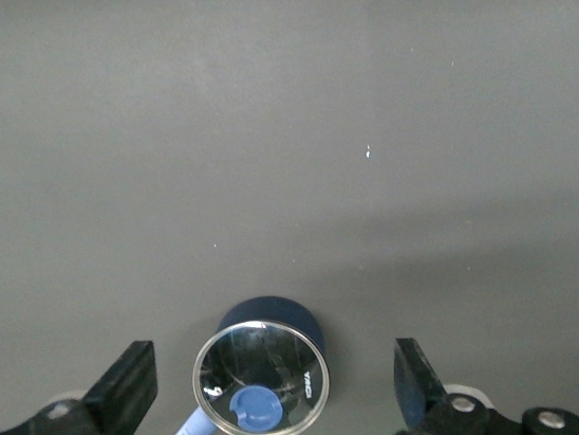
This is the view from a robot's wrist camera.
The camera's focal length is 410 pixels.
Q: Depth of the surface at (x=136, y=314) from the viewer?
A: Around 591 millimetres.
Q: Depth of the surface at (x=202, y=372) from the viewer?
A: Around 511 millimetres.
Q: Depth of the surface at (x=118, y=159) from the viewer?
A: Around 539 millimetres.
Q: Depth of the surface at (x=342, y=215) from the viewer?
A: Around 542 millimetres.
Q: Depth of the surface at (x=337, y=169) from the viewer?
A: Around 528 millimetres.
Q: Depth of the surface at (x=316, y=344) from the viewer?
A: Around 499 millimetres.
